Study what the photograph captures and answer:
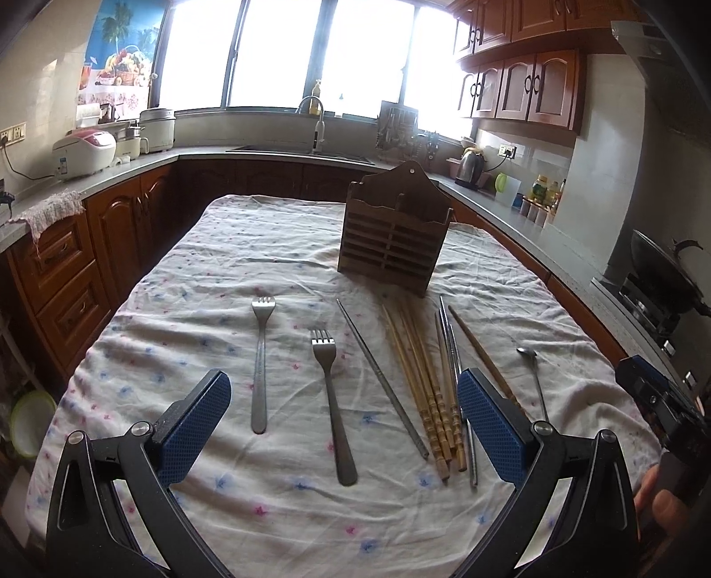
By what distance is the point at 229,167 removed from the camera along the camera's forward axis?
4.064 ft

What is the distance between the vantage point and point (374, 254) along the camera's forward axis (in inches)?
15.75

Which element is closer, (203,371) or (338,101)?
(203,371)

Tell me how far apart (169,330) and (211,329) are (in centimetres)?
5.0

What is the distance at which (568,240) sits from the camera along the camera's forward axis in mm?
780

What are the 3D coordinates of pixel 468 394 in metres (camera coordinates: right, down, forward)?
(0.051, 0.042, 0.098)

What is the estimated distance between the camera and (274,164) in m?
1.253

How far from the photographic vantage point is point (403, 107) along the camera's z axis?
4.746ft

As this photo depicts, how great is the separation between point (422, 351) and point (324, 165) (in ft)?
3.955

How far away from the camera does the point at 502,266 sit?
1.886 ft

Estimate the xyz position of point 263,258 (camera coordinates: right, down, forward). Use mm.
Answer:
(-125, -53, 422)

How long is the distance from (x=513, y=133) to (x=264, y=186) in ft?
5.242

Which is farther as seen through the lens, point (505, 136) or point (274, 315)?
point (505, 136)

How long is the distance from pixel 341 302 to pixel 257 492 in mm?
255

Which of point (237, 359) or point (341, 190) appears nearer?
point (237, 359)

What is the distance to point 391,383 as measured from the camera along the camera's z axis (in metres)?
0.258

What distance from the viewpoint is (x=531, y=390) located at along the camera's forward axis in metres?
0.262
